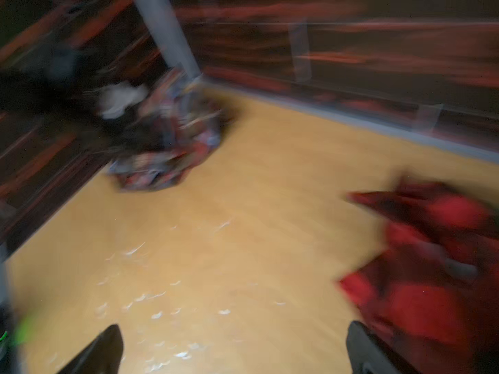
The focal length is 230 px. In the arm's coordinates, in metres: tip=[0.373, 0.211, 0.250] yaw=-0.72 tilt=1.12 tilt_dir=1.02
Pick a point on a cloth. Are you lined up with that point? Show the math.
Cloth: at (453, 295)
Spot straight below the gripper: (290, 362)
Gap right in the image ≈ 0.143 m
Gap up in the image ≈ 0.035 m
Image right, in the arm's axes = (cos(yaw), sin(yaw)) = (cos(-0.72), sin(-0.72)) = (0.752, -0.659)
Image up, in the arm's axes = (-sin(yaw), cos(yaw)) = (0.659, 0.752)
Move = gap right * image right + gap up * image up = 0.143 * (0.752, -0.659) + 0.035 * (0.659, 0.752) = (0.131, -0.068) m
Target = tip + move = (0.373, 0.211) + (0.131, -0.068) = (0.504, 0.143) m
Length of the move = sqrt(0.131^2 + (-0.068)^2) = 0.148 m
Lined up (within 0.02 m)? 0.148 >= 0.02, so no
